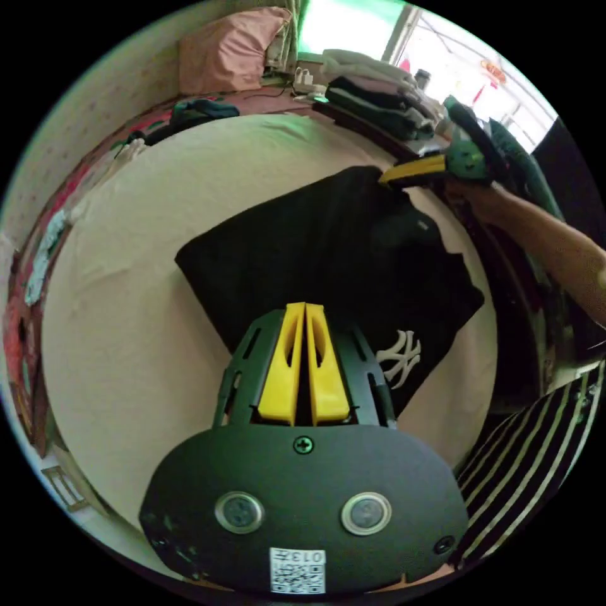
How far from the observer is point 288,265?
16.8 centimetres

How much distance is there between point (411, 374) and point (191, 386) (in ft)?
0.786

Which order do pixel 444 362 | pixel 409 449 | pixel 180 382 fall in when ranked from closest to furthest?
pixel 409 449
pixel 180 382
pixel 444 362

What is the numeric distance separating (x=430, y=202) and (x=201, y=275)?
446 millimetres

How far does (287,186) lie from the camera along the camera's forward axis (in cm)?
23.2

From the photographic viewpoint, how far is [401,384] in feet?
0.562

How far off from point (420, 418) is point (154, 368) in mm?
332

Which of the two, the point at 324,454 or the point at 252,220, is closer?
the point at 324,454

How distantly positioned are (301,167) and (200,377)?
0.339 metres

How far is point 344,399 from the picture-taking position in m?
0.064

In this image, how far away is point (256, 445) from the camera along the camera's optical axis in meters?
0.044

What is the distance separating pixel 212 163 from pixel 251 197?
0.460 feet

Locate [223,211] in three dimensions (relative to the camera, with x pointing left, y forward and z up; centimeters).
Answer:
(11.2, 20.8, 13.2)

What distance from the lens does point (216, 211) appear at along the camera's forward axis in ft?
0.677

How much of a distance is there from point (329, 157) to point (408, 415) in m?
0.446

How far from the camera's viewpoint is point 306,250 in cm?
17.6

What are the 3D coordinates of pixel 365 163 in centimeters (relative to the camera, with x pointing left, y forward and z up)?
(-12.6, 28.3, 29.8)

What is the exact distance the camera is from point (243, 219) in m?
0.177

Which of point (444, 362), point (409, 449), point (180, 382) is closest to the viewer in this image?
point (409, 449)

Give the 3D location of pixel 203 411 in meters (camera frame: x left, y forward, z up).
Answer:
(0.101, 0.141, -0.105)

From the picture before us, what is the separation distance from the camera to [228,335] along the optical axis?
14.9cm

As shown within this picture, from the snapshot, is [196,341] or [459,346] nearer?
[196,341]

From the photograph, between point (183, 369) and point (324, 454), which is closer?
point (324, 454)
